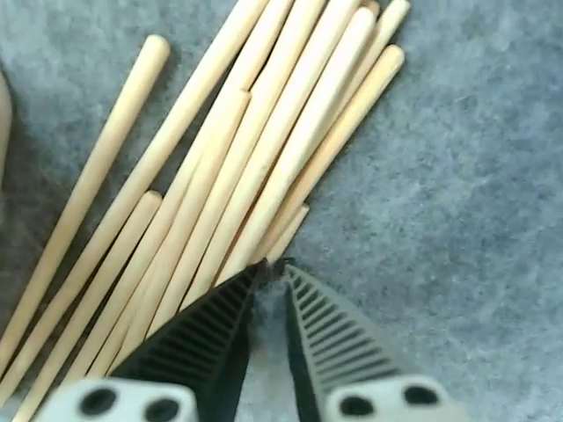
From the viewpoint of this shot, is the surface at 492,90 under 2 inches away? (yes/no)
No
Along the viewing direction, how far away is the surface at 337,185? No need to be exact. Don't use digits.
Four inches
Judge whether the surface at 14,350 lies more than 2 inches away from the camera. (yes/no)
Yes
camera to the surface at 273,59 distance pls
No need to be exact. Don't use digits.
Four inches
